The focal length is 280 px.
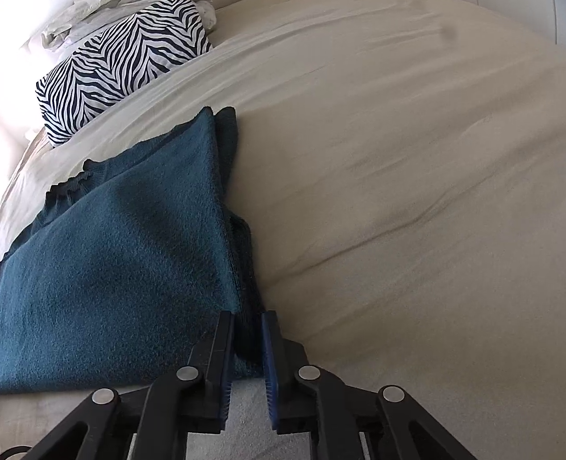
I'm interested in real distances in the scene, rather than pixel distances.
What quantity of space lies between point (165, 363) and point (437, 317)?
0.159m

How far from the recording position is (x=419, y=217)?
0.539 ft

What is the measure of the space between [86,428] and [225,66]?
51.5 cm

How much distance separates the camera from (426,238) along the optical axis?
15.5cm

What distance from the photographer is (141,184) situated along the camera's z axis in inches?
9.75

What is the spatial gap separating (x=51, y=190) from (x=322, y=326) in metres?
0.502

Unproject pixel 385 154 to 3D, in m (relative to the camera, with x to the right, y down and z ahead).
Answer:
(0.083, -0.061, 0.203)

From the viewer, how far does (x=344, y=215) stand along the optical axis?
0.589ft

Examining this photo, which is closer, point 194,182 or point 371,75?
point 194,182

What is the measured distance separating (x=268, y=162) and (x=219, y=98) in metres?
0.180

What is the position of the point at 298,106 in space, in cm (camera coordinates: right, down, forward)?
(2.0, -13.2, 27.2)

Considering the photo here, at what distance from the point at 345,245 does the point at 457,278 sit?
7.4 cm

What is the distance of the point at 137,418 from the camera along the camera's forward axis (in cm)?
5.3

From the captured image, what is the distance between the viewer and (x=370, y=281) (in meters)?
0.150

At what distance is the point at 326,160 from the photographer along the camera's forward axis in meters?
0.213

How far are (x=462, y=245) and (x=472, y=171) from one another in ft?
0.226

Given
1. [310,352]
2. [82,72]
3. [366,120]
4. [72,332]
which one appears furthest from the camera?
[82,72]

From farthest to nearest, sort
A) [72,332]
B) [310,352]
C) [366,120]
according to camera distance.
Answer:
1. [366,120]
2. [72,332]
3. [310,352]

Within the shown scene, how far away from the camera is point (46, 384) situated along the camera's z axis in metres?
0.147

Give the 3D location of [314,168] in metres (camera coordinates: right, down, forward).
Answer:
(0.025, -0.049, 0.212)

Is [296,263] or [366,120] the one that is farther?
[366,120]

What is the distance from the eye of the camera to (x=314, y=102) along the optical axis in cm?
27.0

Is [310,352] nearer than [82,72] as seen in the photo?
Yes
